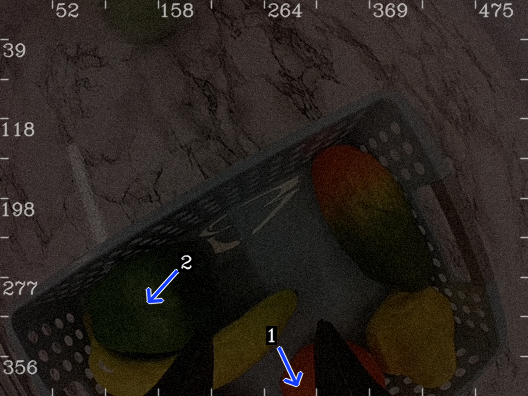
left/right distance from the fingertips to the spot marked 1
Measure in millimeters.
Probably 25 millimetres to the right.

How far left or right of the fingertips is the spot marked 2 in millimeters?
I'd say 61 millimetres to the left.

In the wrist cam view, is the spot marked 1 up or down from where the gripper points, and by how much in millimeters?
Looks like 93 millimetres down.

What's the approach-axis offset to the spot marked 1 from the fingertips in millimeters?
Estimated 26 millimetres.

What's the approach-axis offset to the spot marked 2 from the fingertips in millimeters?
Something like 43 millimetres.

